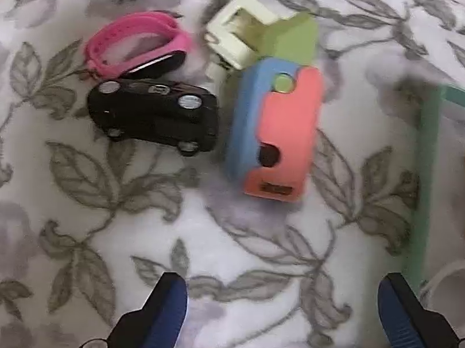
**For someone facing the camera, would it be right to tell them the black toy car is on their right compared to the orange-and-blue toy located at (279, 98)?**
Yes.

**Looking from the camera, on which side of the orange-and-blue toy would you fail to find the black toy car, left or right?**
Right.

